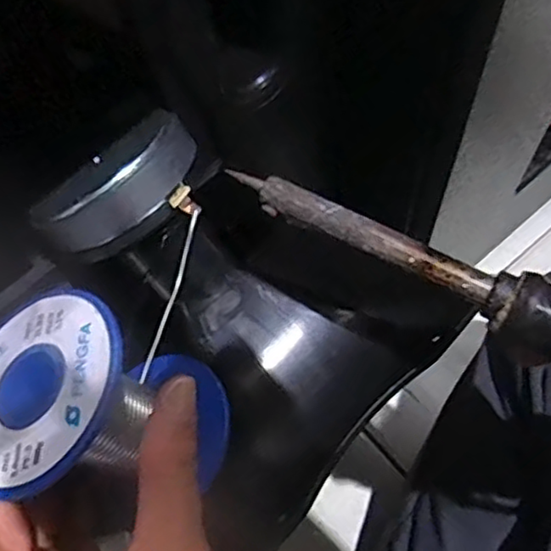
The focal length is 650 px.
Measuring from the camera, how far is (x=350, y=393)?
313 millimetres

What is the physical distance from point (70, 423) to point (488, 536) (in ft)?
1.26

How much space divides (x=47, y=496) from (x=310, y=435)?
12.0 cm

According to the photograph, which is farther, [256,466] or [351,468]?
[351,468]

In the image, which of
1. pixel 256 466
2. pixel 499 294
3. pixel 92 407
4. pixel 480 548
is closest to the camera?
pixel 92 407

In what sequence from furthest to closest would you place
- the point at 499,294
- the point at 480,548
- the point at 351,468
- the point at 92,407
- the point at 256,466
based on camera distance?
the point at 351,468
the point at 480,548
the point at 256,466
the point at 499,294
the point at 92,407

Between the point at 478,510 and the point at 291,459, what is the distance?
236 millimetres

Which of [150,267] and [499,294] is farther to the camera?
[150,267]

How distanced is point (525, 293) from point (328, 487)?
1.523ft

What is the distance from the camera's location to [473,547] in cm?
47.4

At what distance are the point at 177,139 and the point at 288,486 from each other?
6.36 inches

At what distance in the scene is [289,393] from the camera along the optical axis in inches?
12.52

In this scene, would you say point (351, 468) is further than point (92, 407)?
Yes

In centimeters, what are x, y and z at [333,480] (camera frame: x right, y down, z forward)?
(5.7, 20.3, 64.2)

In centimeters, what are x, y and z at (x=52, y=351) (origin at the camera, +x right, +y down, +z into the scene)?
(-6.8, 2.3, 20.1)

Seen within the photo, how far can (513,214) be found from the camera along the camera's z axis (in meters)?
0.57

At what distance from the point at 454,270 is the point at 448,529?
322 millimetres

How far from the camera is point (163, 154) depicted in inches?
10.87

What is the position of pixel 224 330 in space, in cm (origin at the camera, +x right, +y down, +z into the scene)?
(-2.5, 2.7, 32.3)

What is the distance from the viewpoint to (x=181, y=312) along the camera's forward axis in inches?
12.54

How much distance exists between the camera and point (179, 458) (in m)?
0.21

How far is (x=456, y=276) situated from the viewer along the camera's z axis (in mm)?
237

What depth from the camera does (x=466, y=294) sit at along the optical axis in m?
0.24
